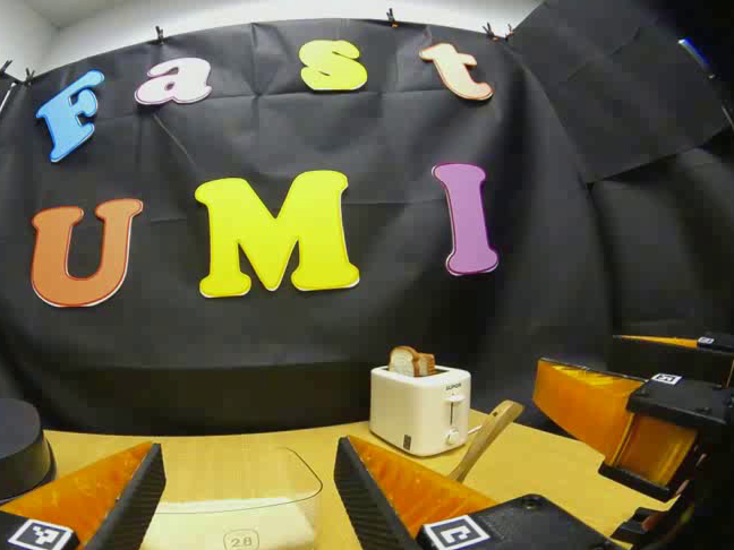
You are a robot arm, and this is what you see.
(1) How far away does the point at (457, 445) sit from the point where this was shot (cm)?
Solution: 51.0
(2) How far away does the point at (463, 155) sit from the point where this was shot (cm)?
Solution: 76.8
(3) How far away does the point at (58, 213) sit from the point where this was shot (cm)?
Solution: 60.8
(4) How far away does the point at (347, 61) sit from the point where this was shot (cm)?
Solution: 79.6
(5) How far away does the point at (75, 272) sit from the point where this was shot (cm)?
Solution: 59.5
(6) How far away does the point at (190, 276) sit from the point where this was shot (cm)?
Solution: 65.9
